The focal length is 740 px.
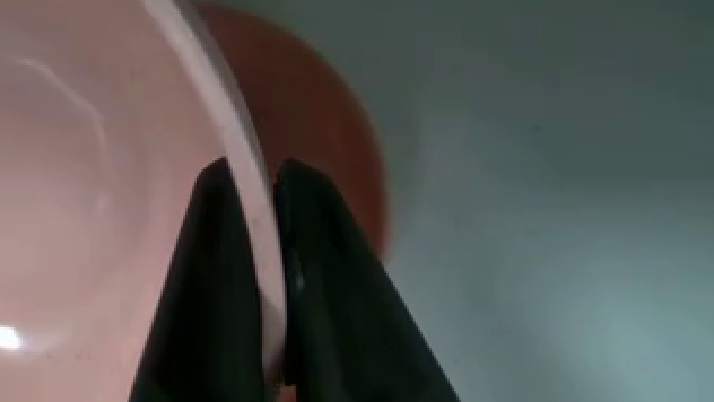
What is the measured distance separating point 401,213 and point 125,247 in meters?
0.094

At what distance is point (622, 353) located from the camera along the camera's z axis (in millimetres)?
204

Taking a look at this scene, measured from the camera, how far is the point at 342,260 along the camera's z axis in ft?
0.323

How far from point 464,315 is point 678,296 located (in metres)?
0.054

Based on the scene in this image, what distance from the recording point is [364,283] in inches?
3.75

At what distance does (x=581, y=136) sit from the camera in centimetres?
23.2

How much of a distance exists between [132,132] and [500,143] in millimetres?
125

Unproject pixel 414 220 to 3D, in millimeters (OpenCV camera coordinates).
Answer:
(15, 6, 220)

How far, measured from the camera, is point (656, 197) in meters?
0.222

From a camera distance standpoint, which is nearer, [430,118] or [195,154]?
[195,154]

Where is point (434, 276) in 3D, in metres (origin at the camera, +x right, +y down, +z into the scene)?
(0.020, 0.021, 0.213)

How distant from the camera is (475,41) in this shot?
0.818 feet

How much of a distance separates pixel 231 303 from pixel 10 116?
8.7 centimetres

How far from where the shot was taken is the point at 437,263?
8.45 inches

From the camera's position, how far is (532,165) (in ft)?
0.748

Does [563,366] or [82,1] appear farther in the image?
[563,366]

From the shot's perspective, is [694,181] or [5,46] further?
[694,181]

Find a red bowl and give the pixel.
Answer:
[319, 111]
